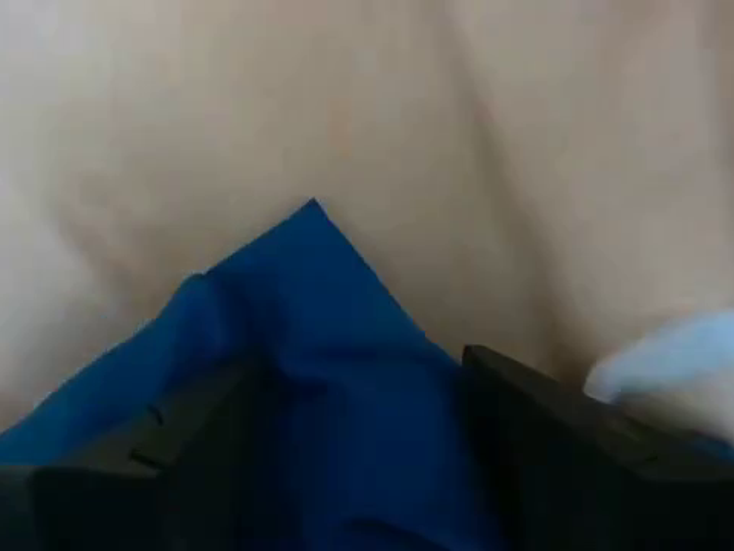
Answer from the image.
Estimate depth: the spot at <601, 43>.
10.7cm

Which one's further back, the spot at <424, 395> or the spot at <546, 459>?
the spot at <424, 395>

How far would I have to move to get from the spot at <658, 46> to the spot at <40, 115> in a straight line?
12.9cm

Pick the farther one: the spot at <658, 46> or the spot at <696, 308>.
the spot at <696, 308>

